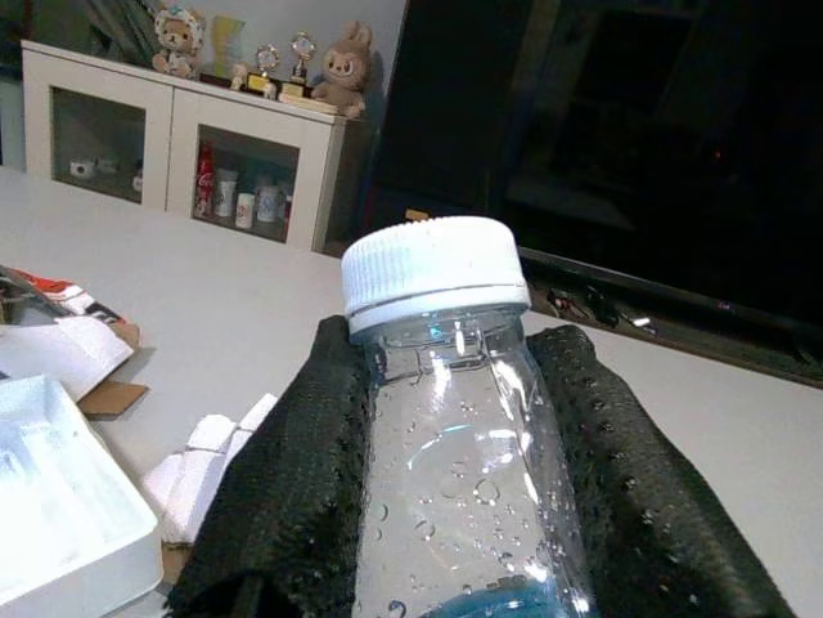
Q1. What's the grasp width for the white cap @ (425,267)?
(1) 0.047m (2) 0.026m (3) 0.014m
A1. 3

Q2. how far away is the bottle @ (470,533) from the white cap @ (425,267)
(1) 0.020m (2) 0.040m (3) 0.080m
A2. 2

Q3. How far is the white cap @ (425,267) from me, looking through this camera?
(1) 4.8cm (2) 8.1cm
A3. 2

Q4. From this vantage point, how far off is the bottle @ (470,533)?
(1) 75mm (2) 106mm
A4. 1

